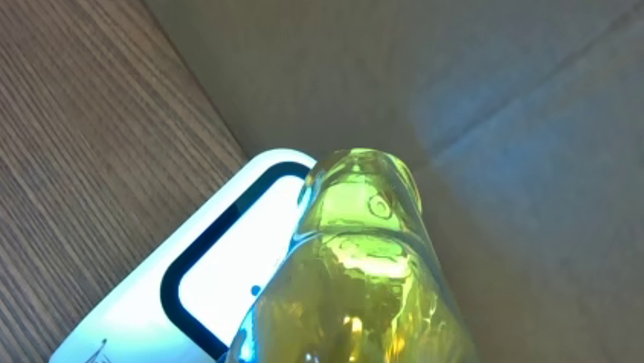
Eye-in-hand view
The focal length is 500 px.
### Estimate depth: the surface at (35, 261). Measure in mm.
226 mm.

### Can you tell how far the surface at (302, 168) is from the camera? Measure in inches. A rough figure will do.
8 in.

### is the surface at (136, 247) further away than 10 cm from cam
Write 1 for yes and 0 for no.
1

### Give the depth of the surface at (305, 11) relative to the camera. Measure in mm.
268 mm.

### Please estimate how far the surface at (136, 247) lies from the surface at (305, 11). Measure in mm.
150 mm.

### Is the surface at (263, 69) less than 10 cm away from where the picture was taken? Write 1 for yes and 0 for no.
0

